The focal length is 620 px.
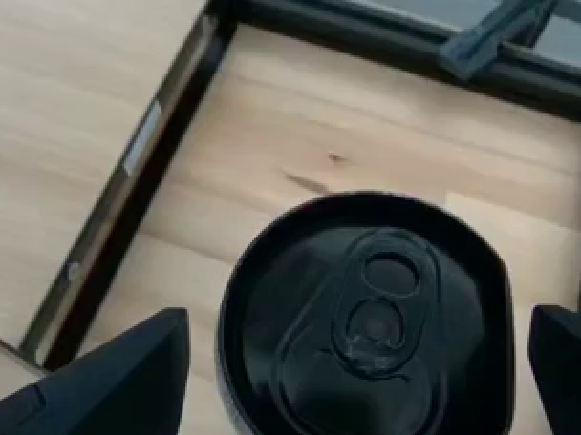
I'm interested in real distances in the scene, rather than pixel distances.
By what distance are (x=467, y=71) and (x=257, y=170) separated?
0.378 ft

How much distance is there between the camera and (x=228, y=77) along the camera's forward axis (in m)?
0.323

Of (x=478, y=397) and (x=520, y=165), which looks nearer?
(x=478, y=397)

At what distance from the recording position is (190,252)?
0.919ft

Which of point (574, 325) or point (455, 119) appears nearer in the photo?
point (574, 325)

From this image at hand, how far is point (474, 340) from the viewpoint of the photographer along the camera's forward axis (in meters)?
0.109

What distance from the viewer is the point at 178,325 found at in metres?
0.099

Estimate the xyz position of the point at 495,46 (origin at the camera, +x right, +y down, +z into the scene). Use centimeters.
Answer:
(10.4, -8.6, 30.9)

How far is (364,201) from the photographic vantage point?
0.389 ft

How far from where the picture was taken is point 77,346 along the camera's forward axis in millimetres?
259

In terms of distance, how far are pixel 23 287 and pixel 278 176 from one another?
0.412ft

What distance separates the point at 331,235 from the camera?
4.65 inches

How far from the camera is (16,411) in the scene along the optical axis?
0.222ft

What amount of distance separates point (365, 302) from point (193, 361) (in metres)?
0.164

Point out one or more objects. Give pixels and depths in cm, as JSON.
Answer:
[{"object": "black-topped can", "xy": [367, 344], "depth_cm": 10.6}]

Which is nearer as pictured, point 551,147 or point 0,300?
point 0,300

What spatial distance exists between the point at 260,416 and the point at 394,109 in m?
0.240

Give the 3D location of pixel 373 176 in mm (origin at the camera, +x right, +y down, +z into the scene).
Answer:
(41, -20, 301)
